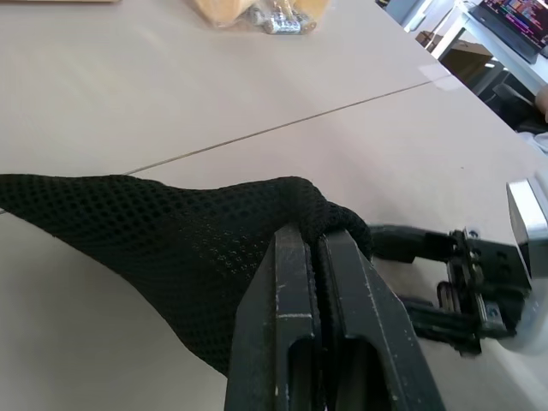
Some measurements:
what is distance of the surface at column 368, row 120 to the camera
In centimeters, please. Leave out the unit. 34.5
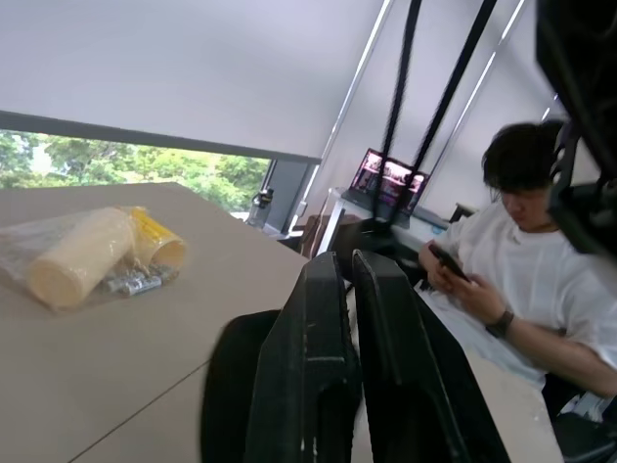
what is distance of the surface at column 101, row 72 to the camera
In centimeters, please. Leave out the unit. 67.7
